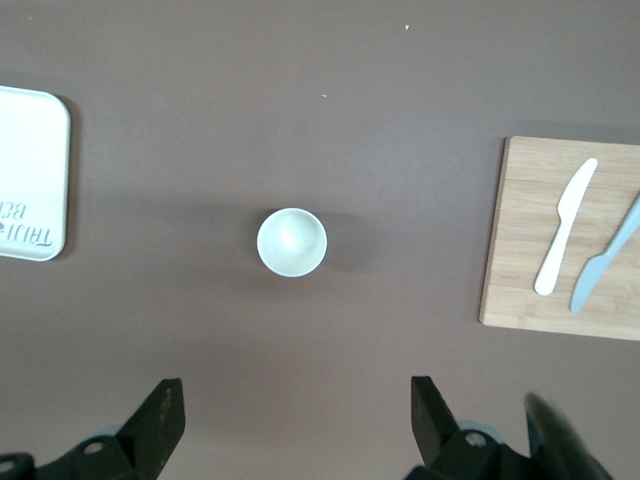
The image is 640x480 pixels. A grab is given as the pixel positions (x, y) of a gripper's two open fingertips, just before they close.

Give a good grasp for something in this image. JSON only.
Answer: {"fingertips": [[270, 212], [323, 259]]}

